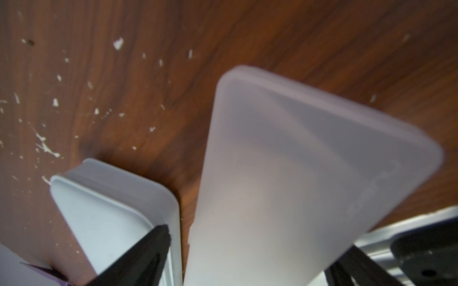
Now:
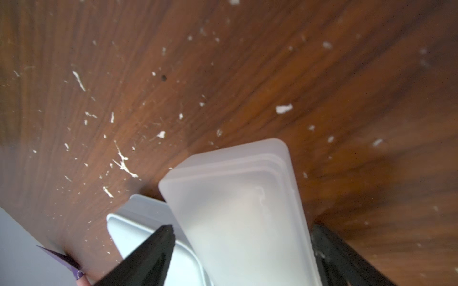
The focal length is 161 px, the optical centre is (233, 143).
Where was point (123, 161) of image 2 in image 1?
[42, 141]
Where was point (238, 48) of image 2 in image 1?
out of view
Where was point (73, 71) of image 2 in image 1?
out of view
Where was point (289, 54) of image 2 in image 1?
out of view
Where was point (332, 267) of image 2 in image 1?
on the gripper
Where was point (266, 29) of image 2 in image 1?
out of view
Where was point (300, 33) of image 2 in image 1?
out of view
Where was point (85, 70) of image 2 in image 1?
out of view
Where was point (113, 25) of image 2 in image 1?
out of view
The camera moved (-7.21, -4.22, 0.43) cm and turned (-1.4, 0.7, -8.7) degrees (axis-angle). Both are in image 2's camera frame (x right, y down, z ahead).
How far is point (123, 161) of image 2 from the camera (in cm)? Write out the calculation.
In image 1: (42, 141)
Lens distortion: small
With the camera's turn undone = (42, 141) rotated by (1.4, -0.7, 8.7) degrees = (40, 107)
Parallax in x = 40 - 123 = -83 px
Pixels from centre = 40 - 233 = -193 px
Depth = (focal length * move right - pixels from centre * move ahead) / parallax = (161 * (-7.21) - (-193) * 0.43) / (-83) = (-1160.81 - (-82.99)) / (-83) = -1077.82 / (-83) = 13.0 cm
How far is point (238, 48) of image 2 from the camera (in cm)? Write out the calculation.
In image 1: out of view, so can't triangulate
Estimated depth ≈ 6.9 cm
